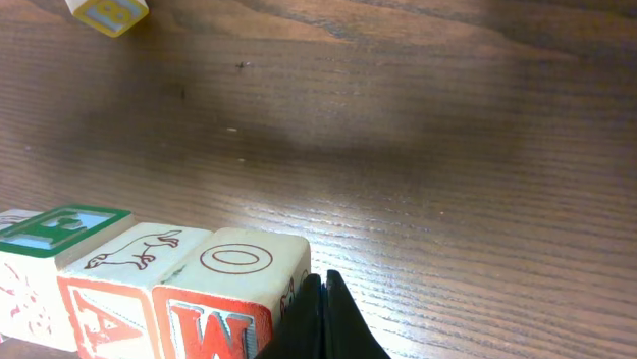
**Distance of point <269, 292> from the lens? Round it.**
It's 3in away.

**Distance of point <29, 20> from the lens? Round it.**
It's 8in away.

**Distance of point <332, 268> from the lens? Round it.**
It's 7in away.

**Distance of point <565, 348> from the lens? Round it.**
It's 6in away.

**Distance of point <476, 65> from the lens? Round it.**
It's 6in away.

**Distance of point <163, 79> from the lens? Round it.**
It's 8in away.

